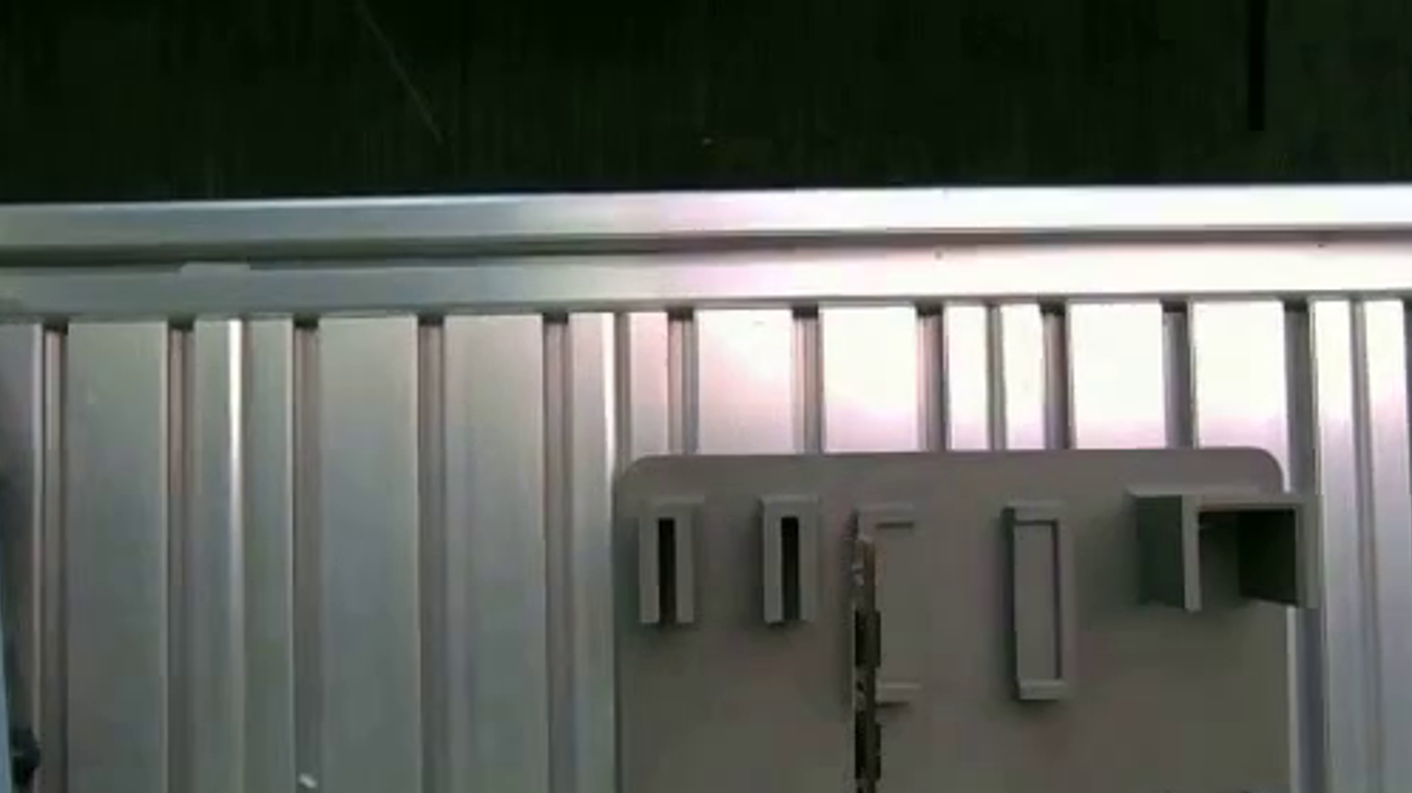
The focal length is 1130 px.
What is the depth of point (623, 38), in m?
1.131
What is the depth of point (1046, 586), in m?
0.340
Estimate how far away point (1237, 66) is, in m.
1.139
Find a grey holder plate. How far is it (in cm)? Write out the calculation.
Position in the image: (1083, 683)
Endpoints: (619, 758), (1287, 748)
Apparent size = sqrt((1287 - 619)**2 + (758 - 748)**2) = 668 px
True size ~ 20.7 cm
Depth = focal length * true size / apparent size = 1130 * 20.7 / 668 = 35.0 cm
